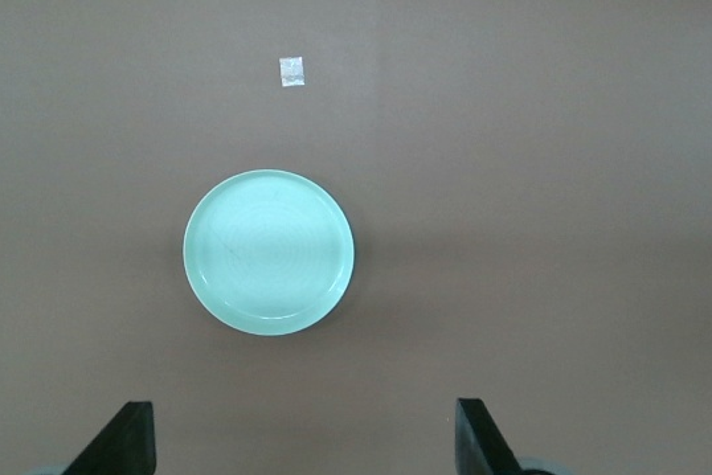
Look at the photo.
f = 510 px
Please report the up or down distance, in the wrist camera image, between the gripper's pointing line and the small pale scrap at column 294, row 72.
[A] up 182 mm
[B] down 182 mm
A
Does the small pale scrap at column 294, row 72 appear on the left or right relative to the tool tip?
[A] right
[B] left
B
